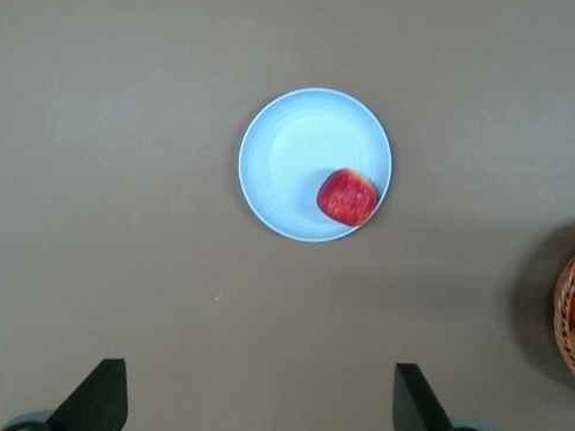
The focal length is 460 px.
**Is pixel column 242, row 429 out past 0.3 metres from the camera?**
Yes.

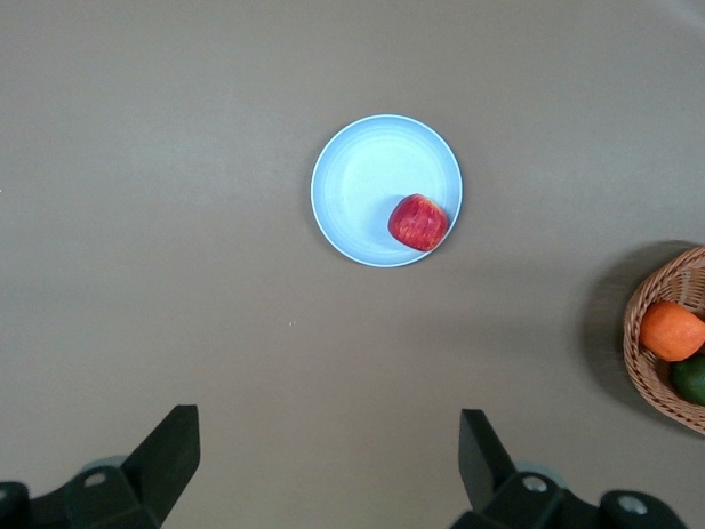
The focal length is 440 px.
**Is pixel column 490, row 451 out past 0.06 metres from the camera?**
Yes.

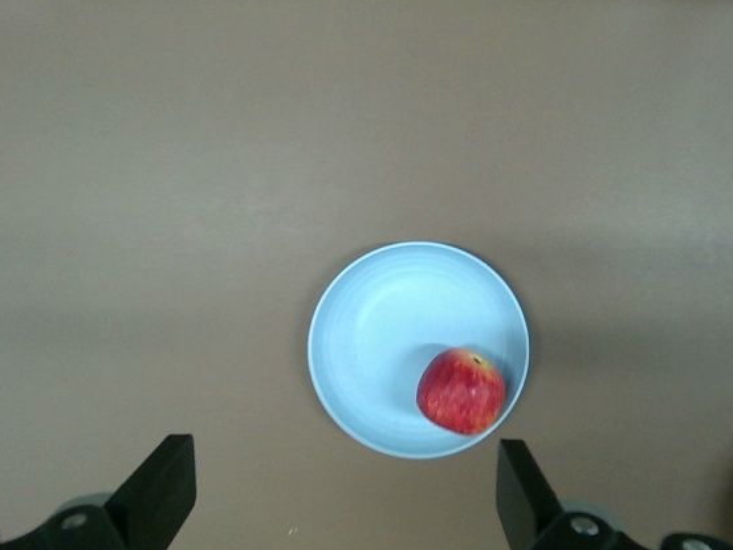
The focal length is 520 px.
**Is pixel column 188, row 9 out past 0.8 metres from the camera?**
No.

